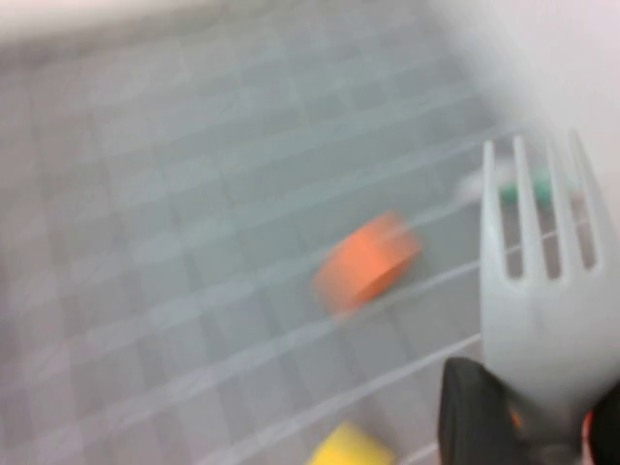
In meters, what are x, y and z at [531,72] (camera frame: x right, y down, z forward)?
(0.180, -0.140, 0.478)

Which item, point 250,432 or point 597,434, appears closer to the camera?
point 597,434

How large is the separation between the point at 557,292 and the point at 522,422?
2.8 centimetres

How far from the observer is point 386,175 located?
444 millimetres

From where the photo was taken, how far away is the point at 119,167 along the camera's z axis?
42.4cm

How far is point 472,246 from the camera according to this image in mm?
425

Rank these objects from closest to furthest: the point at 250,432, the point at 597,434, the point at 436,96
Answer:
the point at 597,434, the point at 250,432, the point at 436,96

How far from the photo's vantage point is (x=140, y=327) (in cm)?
37.5

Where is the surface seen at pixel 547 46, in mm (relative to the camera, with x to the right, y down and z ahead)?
(184, -153, 456)

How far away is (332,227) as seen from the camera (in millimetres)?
421

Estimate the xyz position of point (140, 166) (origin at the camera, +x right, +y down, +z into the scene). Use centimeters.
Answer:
(-12.1, -5.7, 42.6)

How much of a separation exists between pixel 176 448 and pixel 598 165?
35.4cm

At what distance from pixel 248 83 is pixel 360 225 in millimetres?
148

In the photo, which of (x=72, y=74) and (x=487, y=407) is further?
(x=72, y=74)

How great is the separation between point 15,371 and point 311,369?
0.18 metres

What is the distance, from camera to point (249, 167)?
435 millimetres

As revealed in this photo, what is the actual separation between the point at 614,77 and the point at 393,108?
0.16 meters

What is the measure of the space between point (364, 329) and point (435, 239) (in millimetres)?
89

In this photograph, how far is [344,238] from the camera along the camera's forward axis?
1.370 ft

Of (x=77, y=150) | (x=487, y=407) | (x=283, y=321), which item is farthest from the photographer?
(x=77, y=150)

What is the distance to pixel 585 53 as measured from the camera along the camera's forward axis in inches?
16.66

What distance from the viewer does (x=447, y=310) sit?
1.319ft
